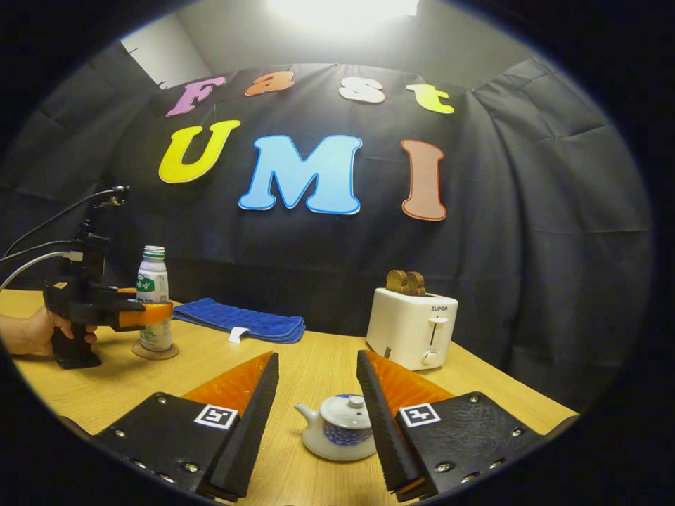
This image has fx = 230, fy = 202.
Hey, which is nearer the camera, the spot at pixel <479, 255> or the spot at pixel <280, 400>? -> The spot at pixel <280, 400> is the nearer one.
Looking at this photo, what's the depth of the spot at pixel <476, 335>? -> 518 millimeters from the camera.
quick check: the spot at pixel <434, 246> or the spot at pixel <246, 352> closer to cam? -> The spot at pixel <246, 352> sits closer.
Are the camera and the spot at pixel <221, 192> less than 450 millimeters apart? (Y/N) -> N.
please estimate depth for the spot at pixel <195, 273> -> The spot at pixel <195, 273> sits about 606 millimeters away.
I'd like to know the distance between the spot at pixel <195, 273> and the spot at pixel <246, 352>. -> It's about 385 millimeters.
